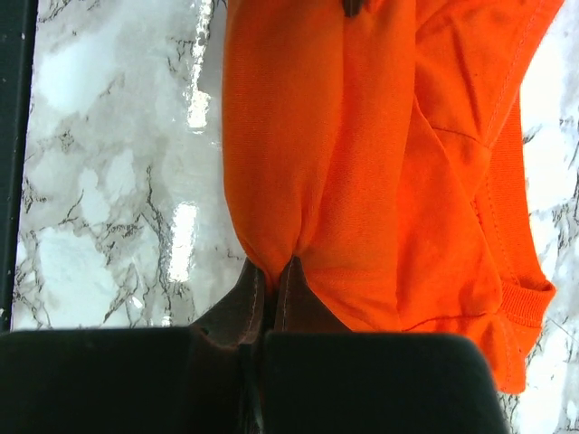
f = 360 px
Right now, the orange fabric located at 373,140 is 64 mm from the gripper tips.
